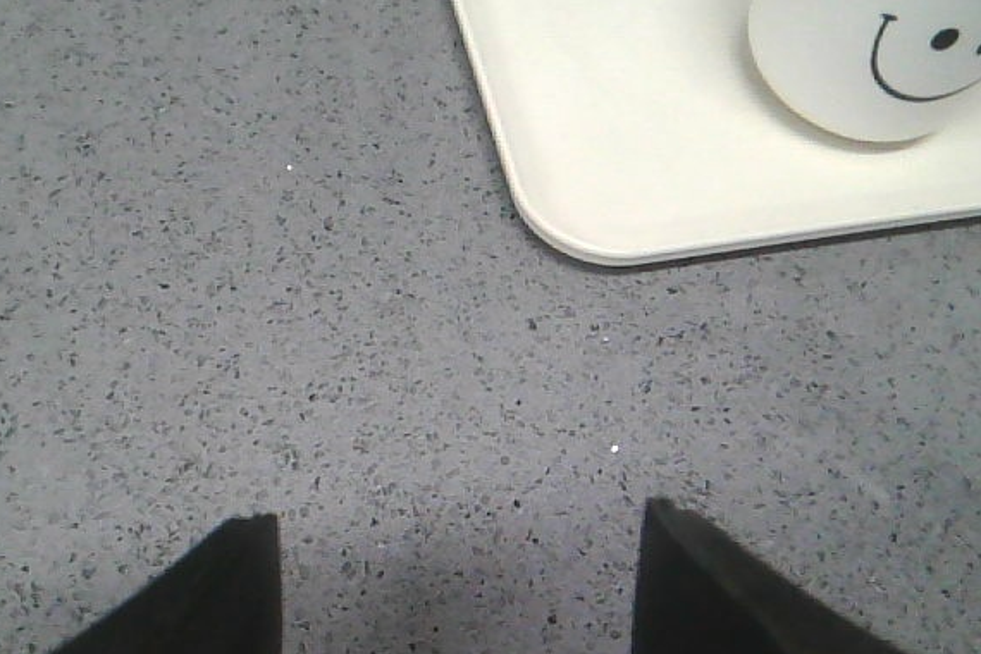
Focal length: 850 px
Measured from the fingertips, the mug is 237 mm away.
